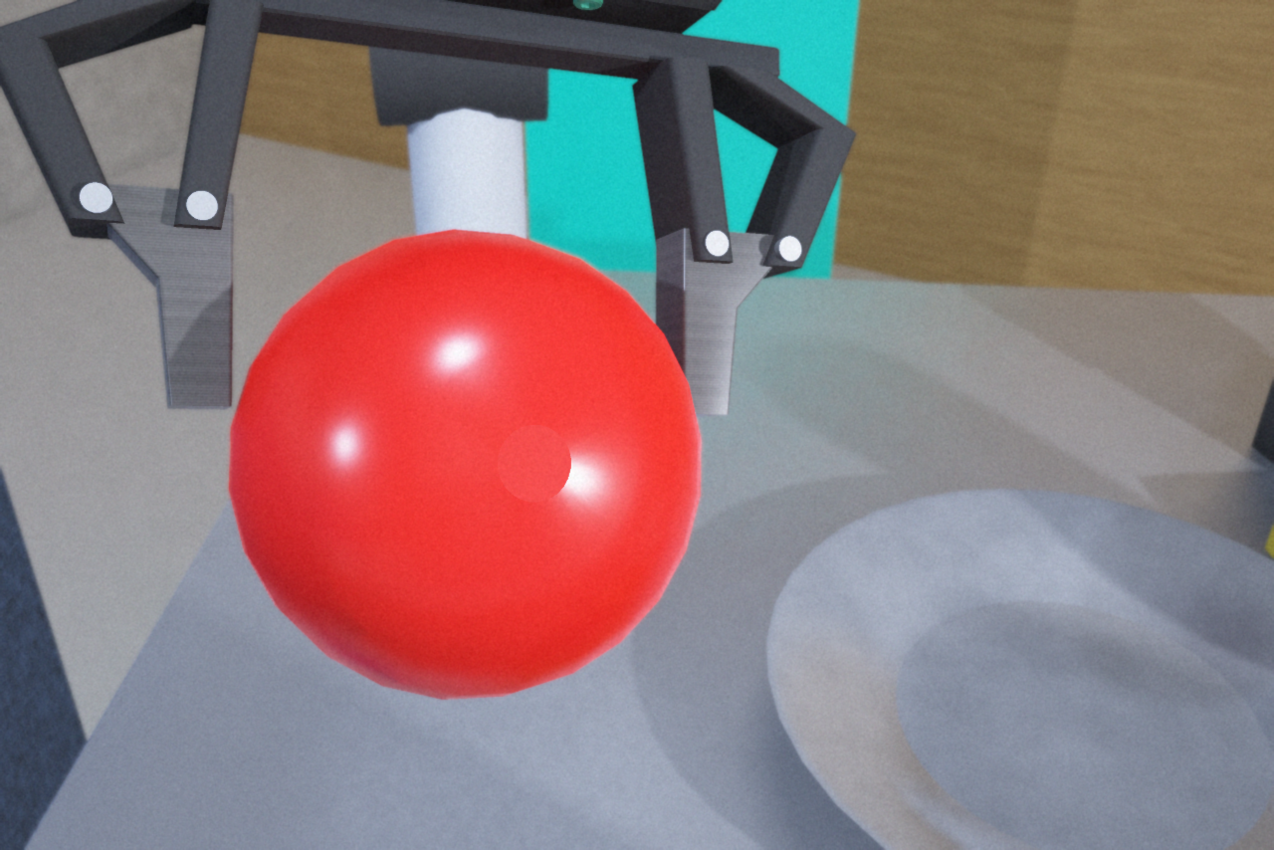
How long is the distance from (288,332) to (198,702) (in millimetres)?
284

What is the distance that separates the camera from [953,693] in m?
0.436

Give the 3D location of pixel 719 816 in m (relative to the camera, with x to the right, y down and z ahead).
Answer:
(0.026, 0.123, 0.395)

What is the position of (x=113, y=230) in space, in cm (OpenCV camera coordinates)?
(-8.0, -3.0, 19.2)

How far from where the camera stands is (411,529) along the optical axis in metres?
0.177

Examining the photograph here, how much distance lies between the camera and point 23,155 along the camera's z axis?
10.146ft

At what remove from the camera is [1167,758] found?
41.2 cm

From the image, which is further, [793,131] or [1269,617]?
[1269,617]

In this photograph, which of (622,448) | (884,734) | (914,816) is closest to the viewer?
(622,448)

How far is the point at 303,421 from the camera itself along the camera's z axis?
18.1cm

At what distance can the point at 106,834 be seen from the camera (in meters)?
0.387

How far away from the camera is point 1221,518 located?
1.744ft

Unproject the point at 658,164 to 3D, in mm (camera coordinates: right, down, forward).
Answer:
(4, -49, 236)

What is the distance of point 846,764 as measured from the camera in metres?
0.390

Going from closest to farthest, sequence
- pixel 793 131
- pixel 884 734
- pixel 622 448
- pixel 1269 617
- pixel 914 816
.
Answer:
1. pixel 622 448
2. pixel 793 131
3. pixel 914 816
4. pixel 884 734
5. pixel 1269 617

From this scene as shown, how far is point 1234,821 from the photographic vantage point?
39.0cm

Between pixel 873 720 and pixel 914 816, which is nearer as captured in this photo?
pixel 914 816

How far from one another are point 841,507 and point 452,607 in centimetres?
37.2

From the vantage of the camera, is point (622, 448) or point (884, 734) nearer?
point (622, 448)

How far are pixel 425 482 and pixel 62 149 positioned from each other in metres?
0.075

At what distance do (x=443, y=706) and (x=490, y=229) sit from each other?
0.775ft

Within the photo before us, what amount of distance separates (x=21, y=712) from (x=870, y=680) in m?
0.701

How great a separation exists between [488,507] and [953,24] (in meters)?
2.613
